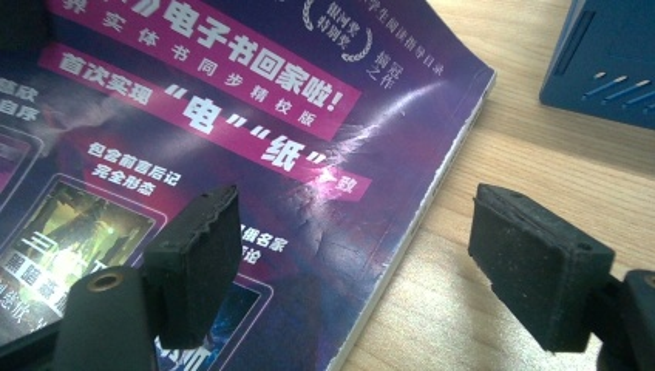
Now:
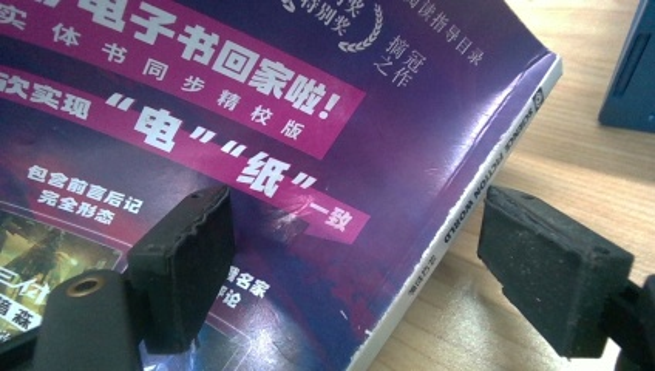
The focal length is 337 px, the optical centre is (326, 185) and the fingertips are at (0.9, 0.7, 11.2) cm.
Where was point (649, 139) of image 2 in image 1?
[579, 119]
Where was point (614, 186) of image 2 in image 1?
[551, 159]
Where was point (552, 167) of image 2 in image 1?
[499, 140]
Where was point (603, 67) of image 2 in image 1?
[543, 52]
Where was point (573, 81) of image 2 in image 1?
[518, 63]
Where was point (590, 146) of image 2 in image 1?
[532, 122]
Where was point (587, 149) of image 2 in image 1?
[529, 124]
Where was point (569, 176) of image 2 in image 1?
[513, 149]
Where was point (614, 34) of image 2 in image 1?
[552, 25]
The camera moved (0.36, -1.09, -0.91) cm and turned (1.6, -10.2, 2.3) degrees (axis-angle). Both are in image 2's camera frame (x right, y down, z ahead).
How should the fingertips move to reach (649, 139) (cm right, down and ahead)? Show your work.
In image 1: (579, 119)
Lens distortion: small
With the camera's turn undone = (579, 119) rotated by (-1.6, 10.2, -2.3) degrees = (683, 105)
Parallax in x = 683 − 649 = 34 px
Pixels from centre = 683 − 326 = 357 px
Depth = (focal length × move right − pixels from centre × move ahead) ÷ parallax = (337 × 0.36 − 357 × (-0.91)) ÷ 34 = (121.32 − (-324.87)) ÷ 34 = 446.19 ÷ 34 = 13.1 cm
Right of the camera = (x − centre x) × depth ÷ focal length = (649 − 326) × 13.1 ÷ 337 = 12.6 cm
Down from the camera = (y − centre y) × depth ÷ focal length = (139 − 185) × 13.1 ÷ 337 = -1.8 cm
From the fingertips = (right, down, depth) − fingertips = (12.6, -1.8, 13.1) − (0.9, 0.7, 11.2) = (11.7, -2.5, 1.9) cm
Between the fingers? no
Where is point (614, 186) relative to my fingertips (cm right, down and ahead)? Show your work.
In image 1: (551, 159)
Lens distortion: small
With the camera's turn undone = (551, 159) rotated by (-1.6, 10.2, -2.3) degrees = (649, 154)
Parallax in x = 649 − 614 = 35 px
Pixels from centre = 649 − 326 = 323 px
Depth = (focal length × move right − pixels from centre × move ahead) ÷ parallax = (337 × 0.36 − 323 × (-0.91)) ÷ 35 = (121.32 − (-293.93)) ÷ 35 = 415.25 ÷ 35 = 11.9 cm
Right of the camera = (x − centre x) × depth ÷ focal length = (614 − 326) × 11.9 ÷ 337 = 10.2 cm
Down from the camera = (y − centre y) × depth ÷ focal length = (186 − 185) × 11.9 ÷ 337 = 0.0 cm
From the fingertips = (right, down, depth) − fingertips = (10.2, 0.0, 11.9) − (0.9, 0.7, 11.2) = (9.3, -0.7, 0.7) cm
Between the fingers? no
